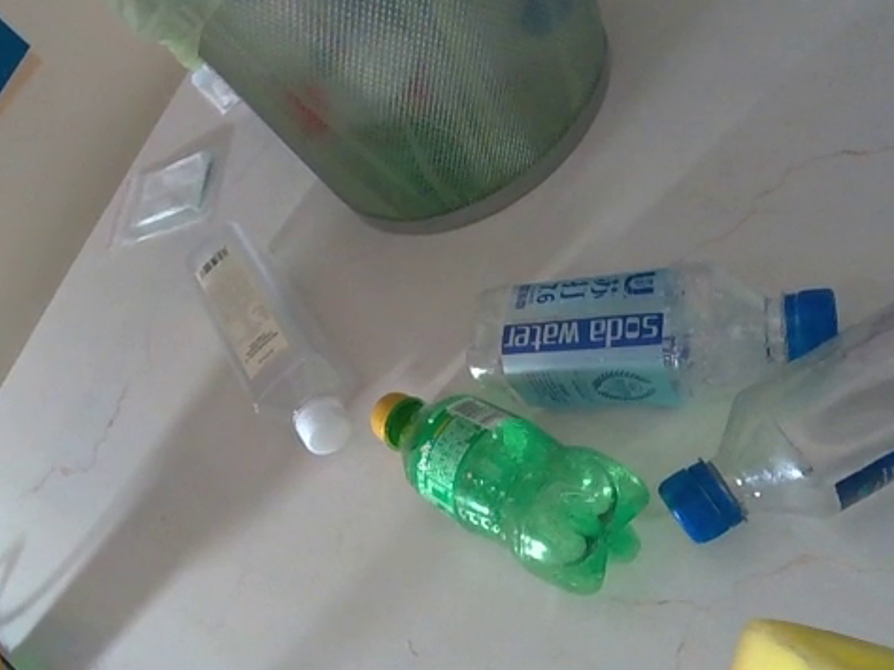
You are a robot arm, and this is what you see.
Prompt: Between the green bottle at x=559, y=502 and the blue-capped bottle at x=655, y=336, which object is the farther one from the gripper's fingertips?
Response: blue-capped bottle

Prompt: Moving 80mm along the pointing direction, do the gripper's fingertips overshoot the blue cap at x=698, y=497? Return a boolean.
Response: false

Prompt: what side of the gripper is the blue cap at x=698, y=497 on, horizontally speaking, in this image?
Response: right

